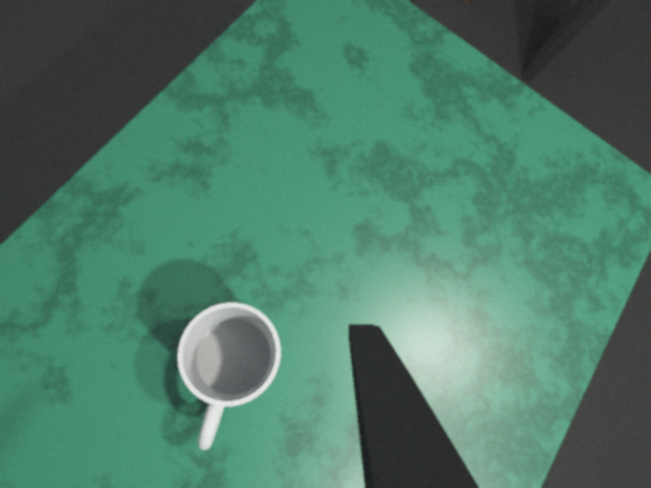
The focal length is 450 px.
What's the distance to the mug at (228, 360) from the camera position? From the lens, the mug at (228, 360) is about 16.3in away.
What distance separates the spot at (336, 381) from the camera? The estimated depth of the spot at (336, 381) from the camera is 16.8in.
Measure how far the spot at (336, 381) and the mug at (228, 360) are from each other. Straight-line distance, the spot at (336, 381) to the mug at (228, 360): 4.1in.
Which object lies further away from the lens, the spot at (13, 148) or the spot at (164, 367)? Between the spot at (13, 148) and the spot at (164, 367), the greater distance from the camera belongs to the spot at (13, 148).
How far into the scene is the spot at (572, 62), counting from the camera? The spot at (572, 62) sits 71.2in from the camera.
